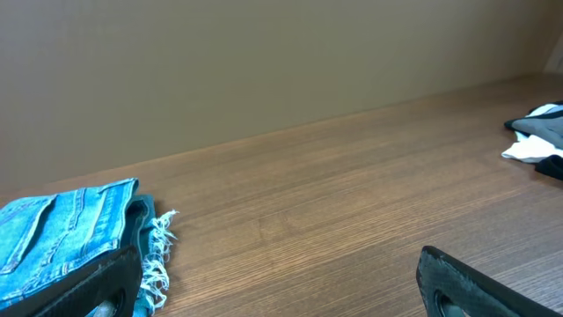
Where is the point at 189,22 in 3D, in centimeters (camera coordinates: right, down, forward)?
(-16.4, -24.1, 50.1)

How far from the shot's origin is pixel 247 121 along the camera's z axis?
0.619 meters

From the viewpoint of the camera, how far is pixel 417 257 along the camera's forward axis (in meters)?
0.304

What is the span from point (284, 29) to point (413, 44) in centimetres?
31.8

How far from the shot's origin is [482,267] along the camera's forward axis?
285 millimetres

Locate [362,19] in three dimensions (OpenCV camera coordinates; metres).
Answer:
(0.169, -0.293, 0.597)

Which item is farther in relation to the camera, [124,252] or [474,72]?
[474,72]

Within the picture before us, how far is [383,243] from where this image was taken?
1.075ft

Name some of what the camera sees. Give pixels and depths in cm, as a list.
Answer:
- plain brown wall [265, 62]: 57.3 cm

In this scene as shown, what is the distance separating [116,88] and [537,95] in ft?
3.031

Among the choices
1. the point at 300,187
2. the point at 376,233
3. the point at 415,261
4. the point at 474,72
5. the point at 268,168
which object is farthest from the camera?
the point at 474,72

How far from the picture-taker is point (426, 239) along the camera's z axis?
12.84 inches

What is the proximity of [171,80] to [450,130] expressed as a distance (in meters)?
0.551

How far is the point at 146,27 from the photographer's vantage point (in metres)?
0.484

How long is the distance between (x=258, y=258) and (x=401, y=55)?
0.579m

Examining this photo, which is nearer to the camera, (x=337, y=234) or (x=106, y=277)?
(x=106, y=277)

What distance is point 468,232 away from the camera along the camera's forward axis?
1.069 ft

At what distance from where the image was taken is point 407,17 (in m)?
0.626
